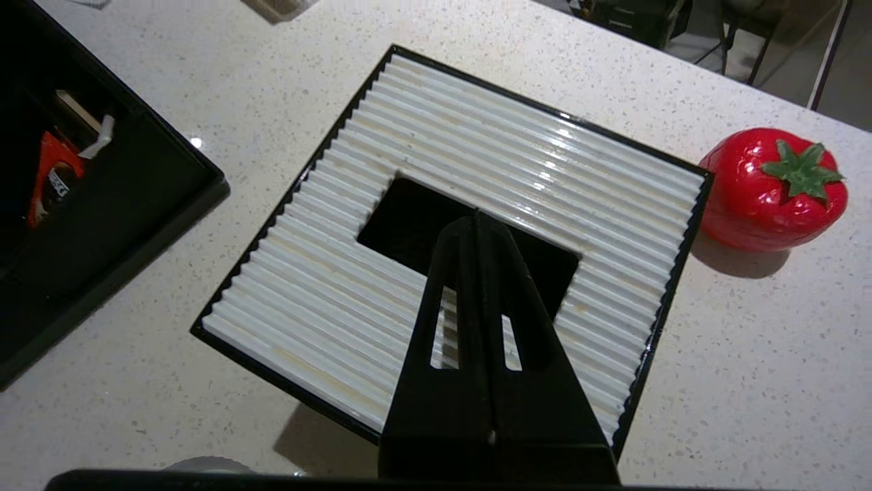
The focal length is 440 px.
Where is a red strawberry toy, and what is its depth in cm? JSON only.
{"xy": [772, 187], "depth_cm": 25.5}
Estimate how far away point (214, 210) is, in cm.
32.3
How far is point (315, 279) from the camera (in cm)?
14.3
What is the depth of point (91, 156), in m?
0.23
